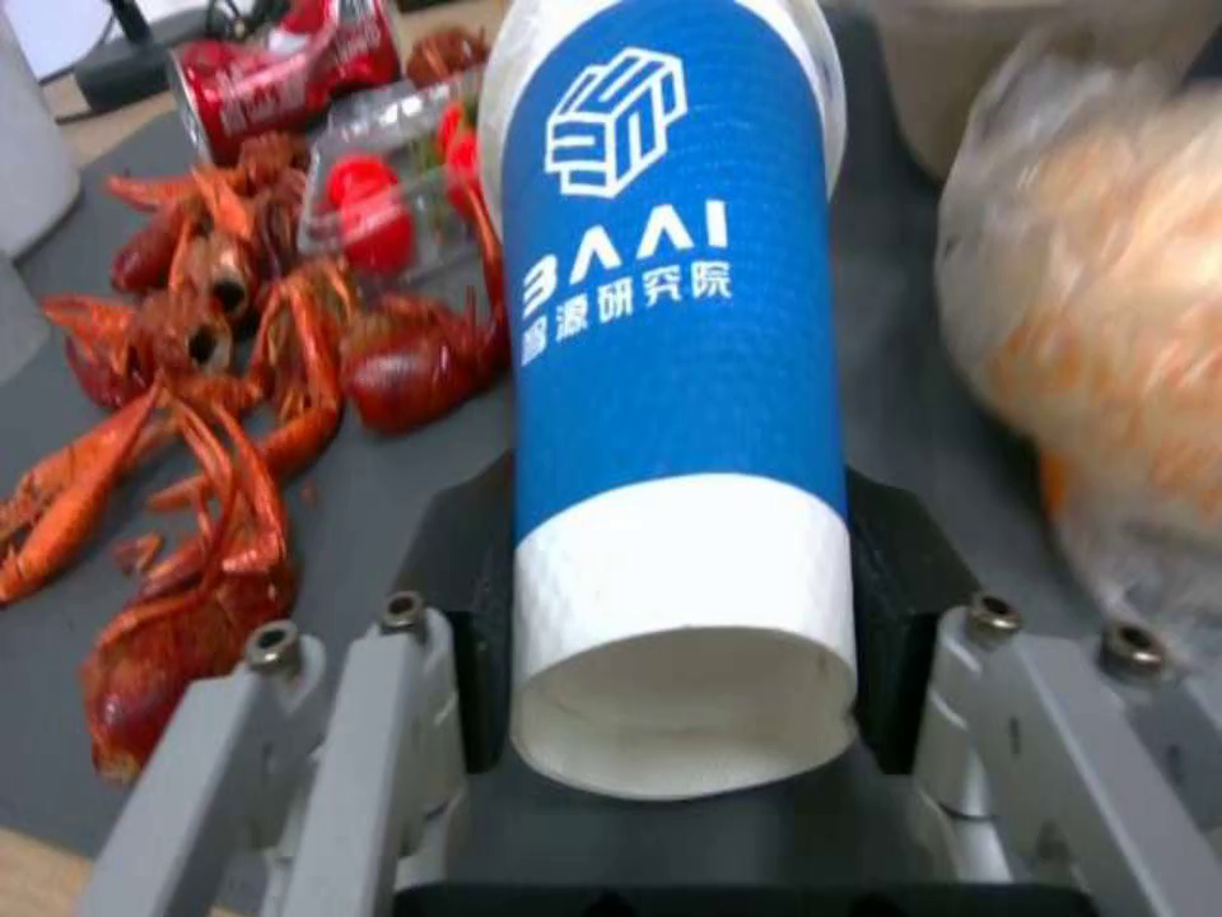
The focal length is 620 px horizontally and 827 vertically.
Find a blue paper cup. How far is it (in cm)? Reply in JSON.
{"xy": [675, 333], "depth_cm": 8.7}
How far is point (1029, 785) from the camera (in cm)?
7.0
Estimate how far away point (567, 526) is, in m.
0.086
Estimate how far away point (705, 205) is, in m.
0.094
